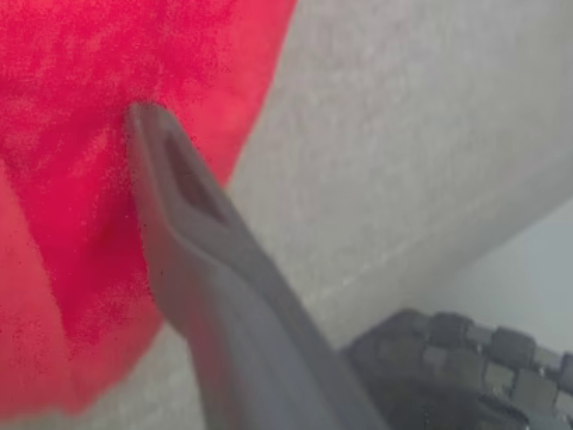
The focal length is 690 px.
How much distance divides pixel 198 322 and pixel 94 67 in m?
0.04

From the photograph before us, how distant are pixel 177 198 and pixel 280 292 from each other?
18mm

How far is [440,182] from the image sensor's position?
20.4 centimetres

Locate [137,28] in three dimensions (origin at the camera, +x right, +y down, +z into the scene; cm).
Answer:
(-2.2, -2.9, 10.5)

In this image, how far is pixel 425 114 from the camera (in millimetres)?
200

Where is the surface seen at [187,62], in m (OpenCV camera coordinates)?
(-0.016, -0.026, 0.117)

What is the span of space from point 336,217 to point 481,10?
0.08 m

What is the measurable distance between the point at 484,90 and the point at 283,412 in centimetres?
16.2

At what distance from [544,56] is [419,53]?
5.0 centimetres

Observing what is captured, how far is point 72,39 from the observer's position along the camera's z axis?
9.9 cm

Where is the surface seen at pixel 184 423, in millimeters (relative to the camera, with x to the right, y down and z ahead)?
(-22, 45, 159)

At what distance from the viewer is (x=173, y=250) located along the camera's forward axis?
0.08m

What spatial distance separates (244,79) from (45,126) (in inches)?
1.50

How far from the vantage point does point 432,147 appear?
20.2 cm

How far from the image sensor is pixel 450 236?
20.7 cm

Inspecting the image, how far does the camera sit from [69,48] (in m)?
0.10

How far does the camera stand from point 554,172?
23.3 centimetres

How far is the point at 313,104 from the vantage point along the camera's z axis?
6.99 inches
